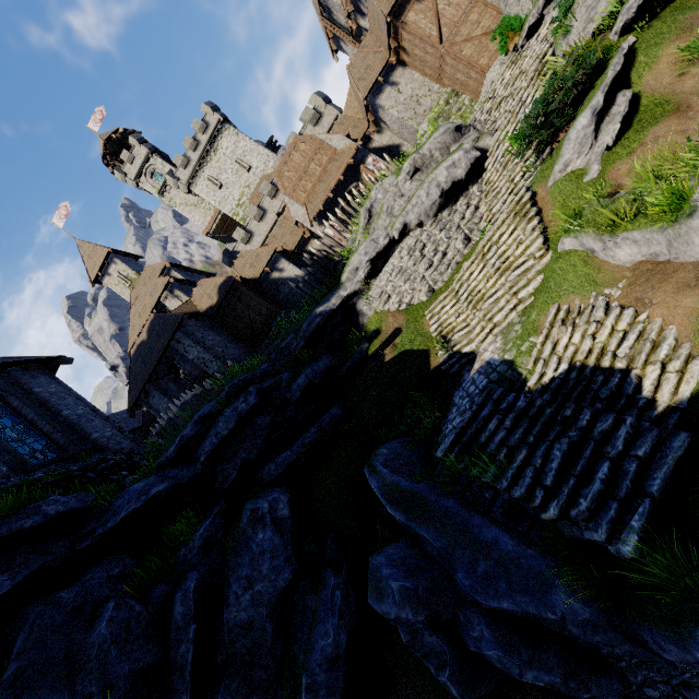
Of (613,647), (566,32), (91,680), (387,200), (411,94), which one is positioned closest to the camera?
(613,647)

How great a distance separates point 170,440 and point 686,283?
13909 millimetres

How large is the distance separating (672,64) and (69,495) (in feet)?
60.2

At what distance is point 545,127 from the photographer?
9.66 metres

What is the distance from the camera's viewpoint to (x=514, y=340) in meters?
9.06

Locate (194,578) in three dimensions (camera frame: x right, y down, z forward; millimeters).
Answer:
(-3772, 5585, 8531)

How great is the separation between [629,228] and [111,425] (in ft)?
59.2

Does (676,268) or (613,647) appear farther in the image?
(676,268)

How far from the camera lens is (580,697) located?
5.35 m

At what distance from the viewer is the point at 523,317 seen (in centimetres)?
927

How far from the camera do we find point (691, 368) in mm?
5812

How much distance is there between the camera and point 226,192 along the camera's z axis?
1833 inches

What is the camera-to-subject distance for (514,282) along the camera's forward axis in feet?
33.4

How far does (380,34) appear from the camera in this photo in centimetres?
2231

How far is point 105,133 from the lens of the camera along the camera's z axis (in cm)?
5262

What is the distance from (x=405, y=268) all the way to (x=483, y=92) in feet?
44.1

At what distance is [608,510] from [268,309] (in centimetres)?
2021

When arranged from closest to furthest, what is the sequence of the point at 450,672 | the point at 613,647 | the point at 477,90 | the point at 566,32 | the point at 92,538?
the point at 613,647
the point at 450,672
the point at 92,538
the point at 566,32
the point at 477,90

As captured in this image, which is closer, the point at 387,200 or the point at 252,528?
the point at 252,528

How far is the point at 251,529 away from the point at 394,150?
87.2 feet

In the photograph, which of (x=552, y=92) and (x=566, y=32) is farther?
(x=566, y=32)

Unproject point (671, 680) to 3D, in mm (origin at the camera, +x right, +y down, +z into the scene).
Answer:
(4702, 4846, 5109)

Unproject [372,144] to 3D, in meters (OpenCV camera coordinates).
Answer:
(1.78, -15.55, 26.53)
